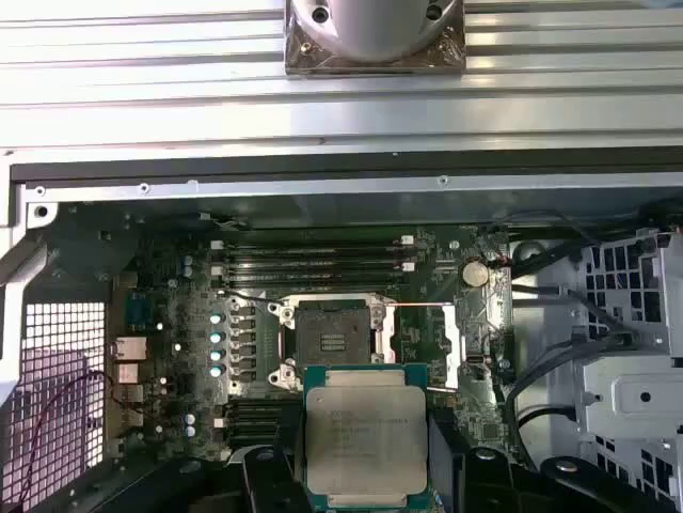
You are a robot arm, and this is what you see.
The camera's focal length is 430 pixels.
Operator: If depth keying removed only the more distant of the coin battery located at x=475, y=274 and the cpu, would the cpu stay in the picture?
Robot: yes
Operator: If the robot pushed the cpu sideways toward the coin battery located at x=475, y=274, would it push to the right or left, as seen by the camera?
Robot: right
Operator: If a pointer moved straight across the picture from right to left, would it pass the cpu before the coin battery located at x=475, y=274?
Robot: no
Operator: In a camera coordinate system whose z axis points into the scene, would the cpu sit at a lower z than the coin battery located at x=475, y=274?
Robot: yes
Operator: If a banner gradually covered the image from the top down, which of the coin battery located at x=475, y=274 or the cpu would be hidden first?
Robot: the coin battery
